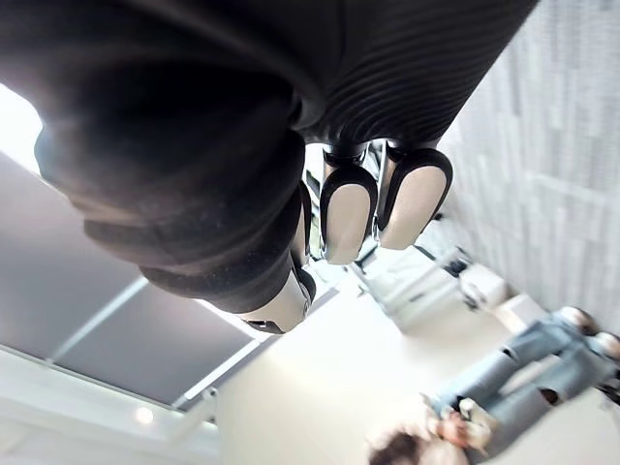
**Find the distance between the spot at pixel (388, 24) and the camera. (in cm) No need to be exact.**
4

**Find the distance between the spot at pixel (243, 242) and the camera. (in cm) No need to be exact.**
6

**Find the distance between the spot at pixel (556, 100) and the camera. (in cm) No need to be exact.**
82

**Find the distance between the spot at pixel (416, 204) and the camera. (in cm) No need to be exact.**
10

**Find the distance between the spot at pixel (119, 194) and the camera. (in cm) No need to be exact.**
4

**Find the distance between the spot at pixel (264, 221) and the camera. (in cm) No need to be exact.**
6

